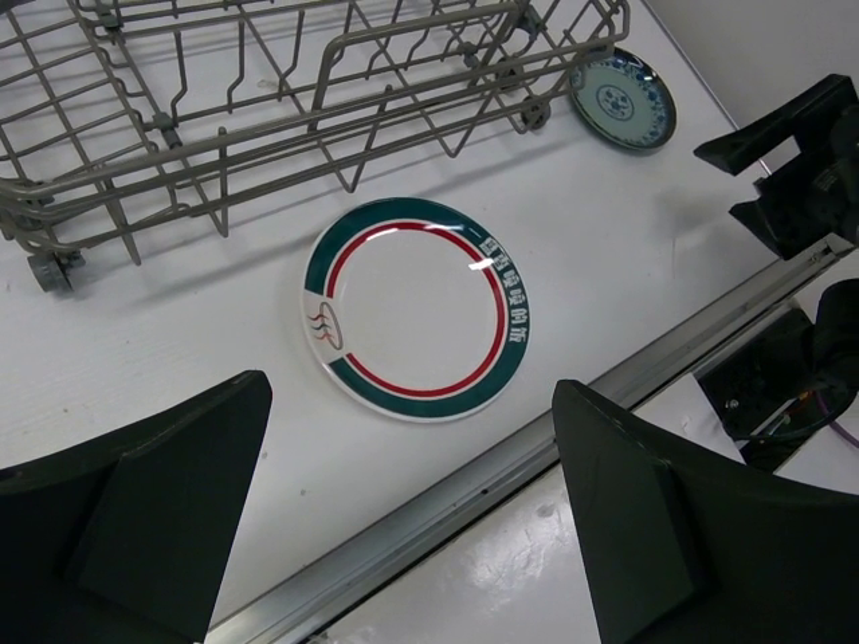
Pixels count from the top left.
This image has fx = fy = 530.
From the tips of the fingers, how far is it to the dish rack at pixel column 150, row 128 in centimeters? Answer: about 37.4cm
Question for the scene: gripper goes 10cm ahead in its facing direction — is the white plate at pixel column 416, row 301 still beyond it? Answer: yes
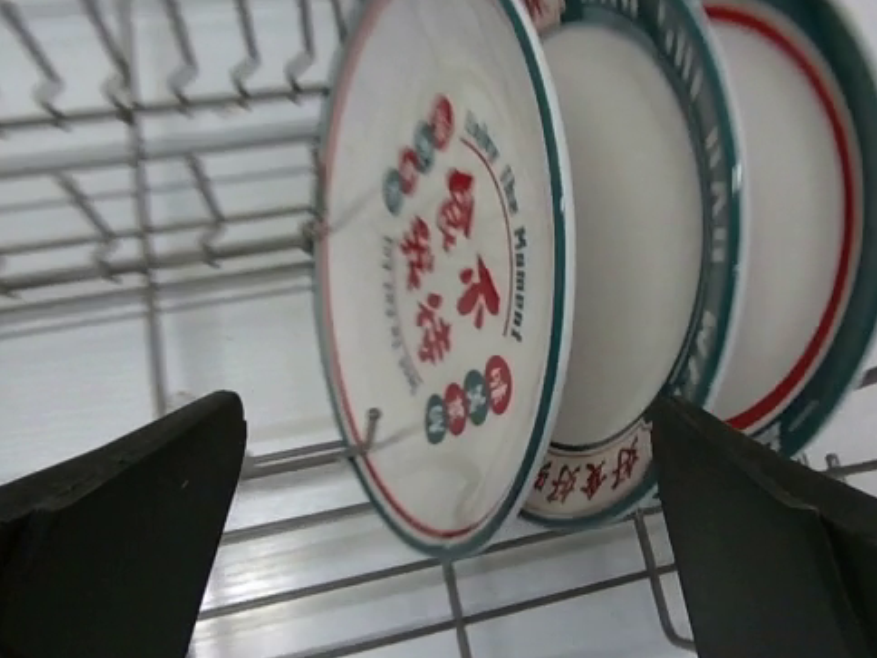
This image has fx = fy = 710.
From the tips of the fingers, how far is it to the dish rack at pixel column 104, row 62 in centimeters? Answer: about 33.3cm
Question for the scene: gripper goes 20cm ahead in its facing direction — is the large plate at pixel column 446, row 207 still beyond it? Answer: no
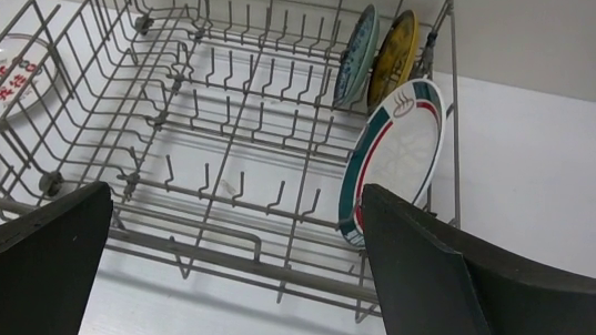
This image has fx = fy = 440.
From the tips of the fingers, how far is it to the large plate at pixel column 400, row 143 in centimeters? Answer: about 39.9cm
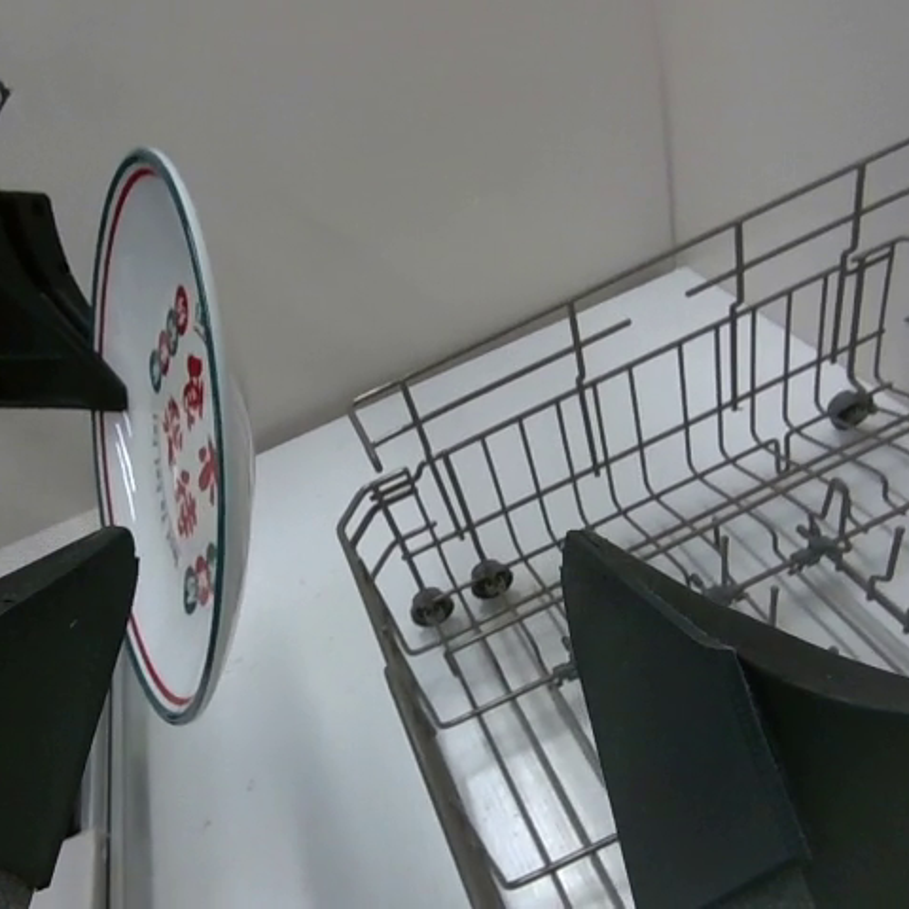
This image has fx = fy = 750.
From the tips of the fingers, how far is it to the large plate at pixel column 175, row 455 in centimeters? Answer: about 15.8cm
